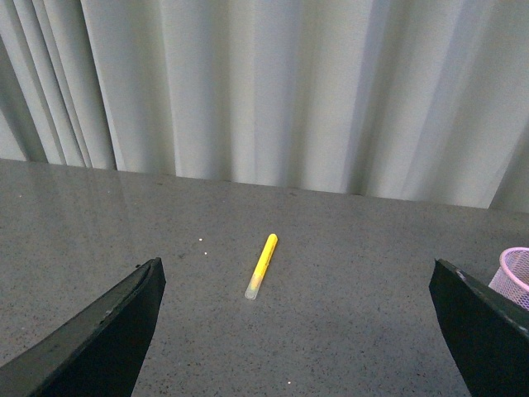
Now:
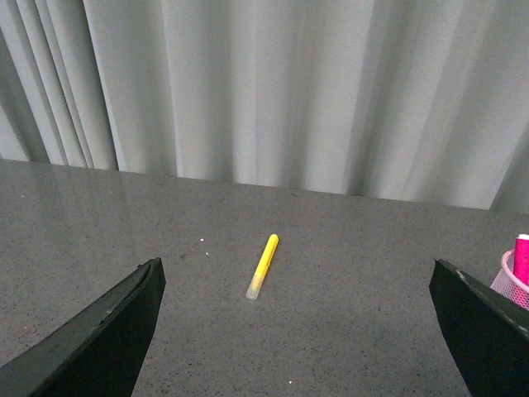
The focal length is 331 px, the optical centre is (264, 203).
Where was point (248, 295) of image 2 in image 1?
[247, 295]
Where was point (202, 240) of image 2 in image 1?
[200, 239]
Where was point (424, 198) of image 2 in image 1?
[423, 197]
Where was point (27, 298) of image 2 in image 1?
[25, 299]
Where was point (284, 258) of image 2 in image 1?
[283, 258]
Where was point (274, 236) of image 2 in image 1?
[273, 235]
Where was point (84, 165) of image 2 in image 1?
[82, 165]
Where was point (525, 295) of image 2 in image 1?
[524, 293]
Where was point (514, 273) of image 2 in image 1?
[513, 271]
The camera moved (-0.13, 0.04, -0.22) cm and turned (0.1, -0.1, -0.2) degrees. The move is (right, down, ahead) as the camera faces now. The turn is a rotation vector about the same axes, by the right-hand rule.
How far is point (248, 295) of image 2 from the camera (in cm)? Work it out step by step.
Same point in image 1: (247, 295)
Lens distortion: small
With the camera's turn undone = (247, 295) rotated by (-0.1, 0.1, 0.2) degrees = (247, 296)
Parallax in x = 247 - 248 = -1 px, too small to triangulate
Depth by eye ≈ 44.4 cm
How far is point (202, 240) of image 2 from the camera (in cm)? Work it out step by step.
Same point in image 1: (200, 239)
Lens distortion: small
With the camera's turn undone = (200, 239) rotated by (-0.1, 0.1, 0.2) degrees = (200, 239)
Parallax in x = 200 - 202 = -2 px, too small to triangulate
Depth by eye ≈ 54.2 cm
